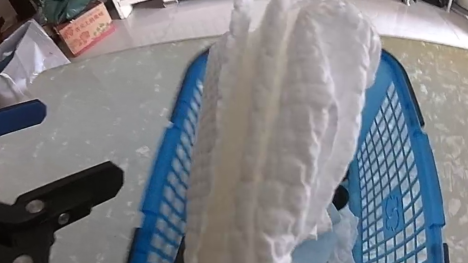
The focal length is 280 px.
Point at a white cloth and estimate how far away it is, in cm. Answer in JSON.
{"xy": [283, 90], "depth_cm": 7.4}
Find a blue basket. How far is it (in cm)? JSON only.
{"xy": [399, 253], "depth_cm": 16.5}
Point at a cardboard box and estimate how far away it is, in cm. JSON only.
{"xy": [93, 25], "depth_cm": 134.0}
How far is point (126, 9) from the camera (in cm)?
149.1
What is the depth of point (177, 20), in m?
1.341
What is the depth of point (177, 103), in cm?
20.5
